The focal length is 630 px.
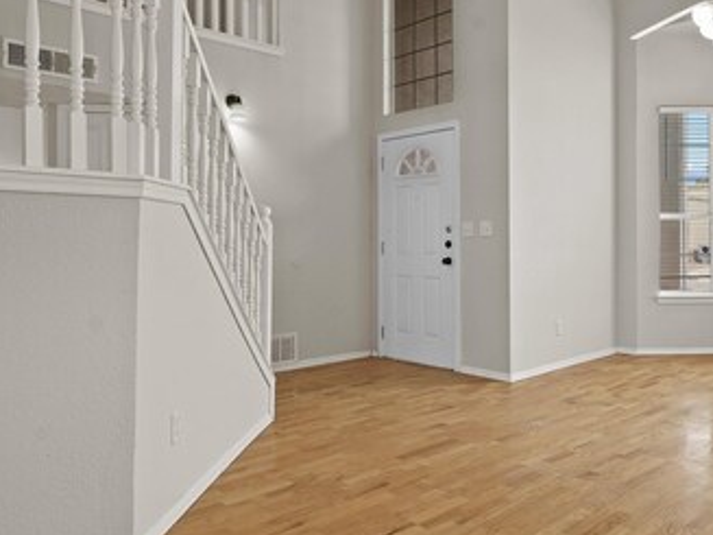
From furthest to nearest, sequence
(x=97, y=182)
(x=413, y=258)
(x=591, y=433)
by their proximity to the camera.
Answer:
(x=413, y=258)
(x=591, y=433)
(x=97, y=182)

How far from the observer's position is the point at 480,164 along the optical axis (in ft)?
16.1

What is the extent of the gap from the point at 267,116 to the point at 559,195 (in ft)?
8.27

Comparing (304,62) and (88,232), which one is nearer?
(88,232)

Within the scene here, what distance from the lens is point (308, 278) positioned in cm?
559

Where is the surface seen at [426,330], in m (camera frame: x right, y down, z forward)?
(0.63, 0.54, 5.44)

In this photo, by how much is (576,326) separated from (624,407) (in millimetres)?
1454

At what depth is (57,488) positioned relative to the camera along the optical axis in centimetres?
217

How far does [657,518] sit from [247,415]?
2.08 m

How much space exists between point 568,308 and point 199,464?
134 inches

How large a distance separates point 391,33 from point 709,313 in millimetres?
3912

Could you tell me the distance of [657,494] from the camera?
8.43ft

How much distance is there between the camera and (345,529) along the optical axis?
2.45 meters

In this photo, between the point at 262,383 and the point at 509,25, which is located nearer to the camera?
the point at 262,383

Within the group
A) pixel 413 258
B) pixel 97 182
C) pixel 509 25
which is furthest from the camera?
pixel 413 258

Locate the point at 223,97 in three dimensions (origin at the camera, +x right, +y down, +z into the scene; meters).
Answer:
(-1.00, -1.35, 5.15)

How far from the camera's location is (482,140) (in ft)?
16.0

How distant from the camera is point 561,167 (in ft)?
16.7

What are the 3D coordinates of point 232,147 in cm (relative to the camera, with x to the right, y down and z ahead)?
(-58, -59, 320)

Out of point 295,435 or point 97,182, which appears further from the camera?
point 295,435

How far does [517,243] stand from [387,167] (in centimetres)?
159

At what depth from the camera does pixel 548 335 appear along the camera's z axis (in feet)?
16.5

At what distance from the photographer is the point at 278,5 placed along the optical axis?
544 cm
